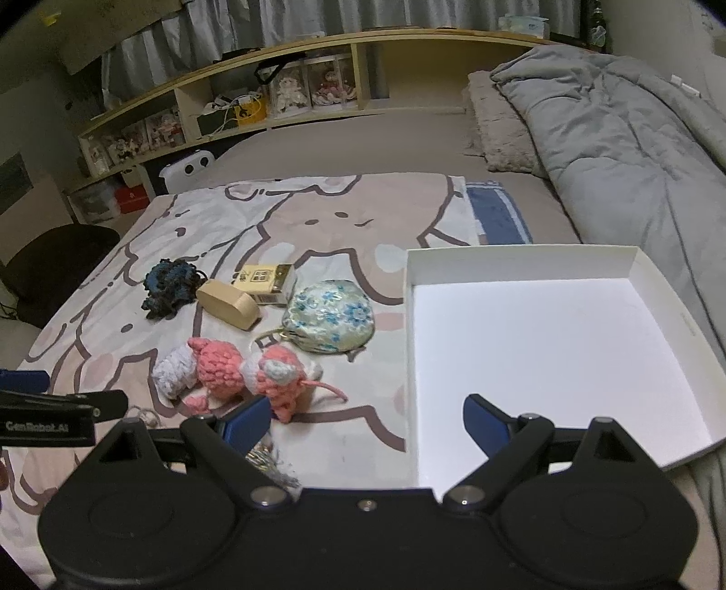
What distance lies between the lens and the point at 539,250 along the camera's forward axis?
35.6cm

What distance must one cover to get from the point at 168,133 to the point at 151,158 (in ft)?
0.45

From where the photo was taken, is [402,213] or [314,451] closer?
[314,451]

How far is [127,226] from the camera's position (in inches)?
48.46

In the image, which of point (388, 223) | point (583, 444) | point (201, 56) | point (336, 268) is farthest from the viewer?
point (201, 56)

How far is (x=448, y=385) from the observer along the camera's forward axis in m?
0.30

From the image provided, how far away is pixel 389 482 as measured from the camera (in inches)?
9.55

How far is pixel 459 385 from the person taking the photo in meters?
0.30

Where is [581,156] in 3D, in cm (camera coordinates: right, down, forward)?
(38.5, -28.8, 47.5)

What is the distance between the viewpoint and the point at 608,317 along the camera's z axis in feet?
1.06

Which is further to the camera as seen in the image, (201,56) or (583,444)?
(201,56)

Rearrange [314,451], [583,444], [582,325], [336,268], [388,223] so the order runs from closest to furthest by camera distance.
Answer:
[583,444] < [314,451] < [582,325] < [336,268] < [388,223]

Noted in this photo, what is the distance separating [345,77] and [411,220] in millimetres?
828

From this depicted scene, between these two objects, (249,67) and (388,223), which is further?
(249,67)

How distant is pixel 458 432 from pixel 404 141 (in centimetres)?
79.2

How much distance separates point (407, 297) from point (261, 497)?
284 mm

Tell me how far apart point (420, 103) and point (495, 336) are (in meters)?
1.06

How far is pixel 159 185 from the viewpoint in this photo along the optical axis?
1.26m

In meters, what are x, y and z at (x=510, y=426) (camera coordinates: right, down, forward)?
(0.041, 0.033, 0.090)

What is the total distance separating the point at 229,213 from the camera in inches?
23.50

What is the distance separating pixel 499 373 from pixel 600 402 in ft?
0.35

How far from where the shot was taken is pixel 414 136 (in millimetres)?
839

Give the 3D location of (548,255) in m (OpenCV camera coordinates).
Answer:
(0.212, -0.070, 0.358)
